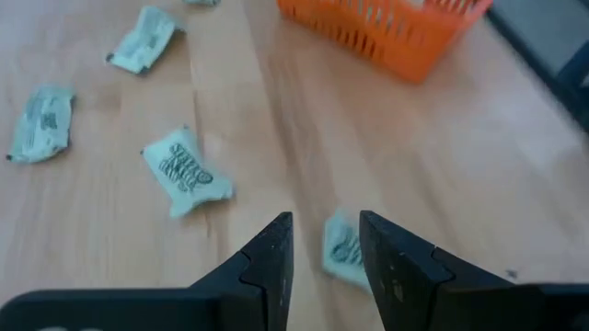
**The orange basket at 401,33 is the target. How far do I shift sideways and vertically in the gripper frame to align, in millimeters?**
It's 49 mm to the right and 70 mm up.

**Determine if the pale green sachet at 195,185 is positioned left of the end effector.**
Yes.

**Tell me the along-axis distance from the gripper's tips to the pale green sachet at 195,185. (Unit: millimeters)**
That'd be 51 mm.

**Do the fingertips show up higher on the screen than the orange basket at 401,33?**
No.

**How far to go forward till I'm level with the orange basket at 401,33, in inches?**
Roughly 3.5 in ahead of the tips.

